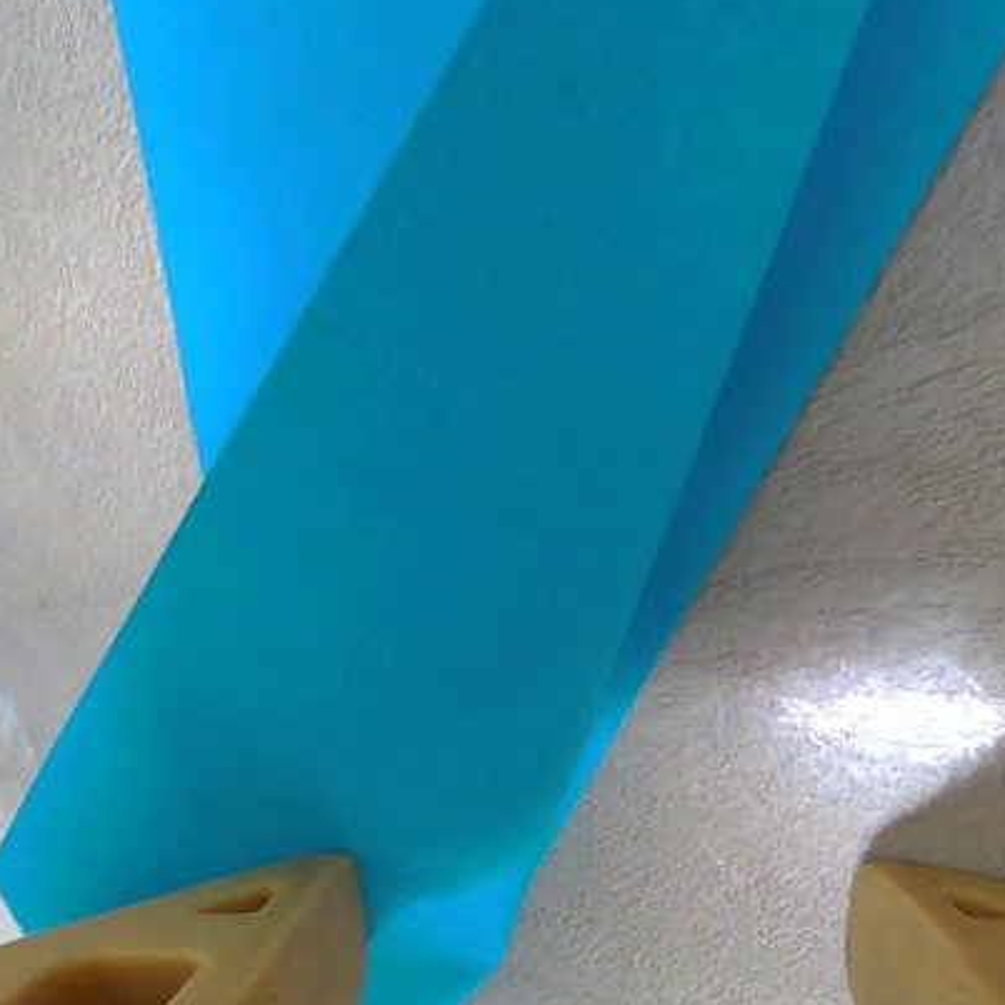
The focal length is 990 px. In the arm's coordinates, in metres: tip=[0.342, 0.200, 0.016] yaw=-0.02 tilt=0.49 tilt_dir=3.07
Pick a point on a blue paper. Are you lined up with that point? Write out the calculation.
Blue paper: at (481, 483)
Going straight down, the gripper lands at: (661, 837)
Error right in the picture ≈ -0.013 m
Error up in the picture ≈ 0.041 m
Picture right, in the arm's axes = (cos(yaw), sin(yaw)) = (cos(-0.02), sin(-0.02)) = (1.000, -0.020)
Picture up, in the arm's axes = (-sin(yaw), cos(yaw)) = (0.020, 1.000)
Move = error right × picture right + error up × picture up = -0.013 × (1.000, -0.020) + 0.041 × (0.020, 1.000) = (-0.012, 0.041) m
New position = tip + move = (0.342, 0.200) + (-0.012, 0.041) = (0.330, 0.241) m
Length of the move = √((-0.012)² + 0.041²) = 0.043 m
Lined up (within 0.02 m)? 0.043 ≥ 0.02, so no
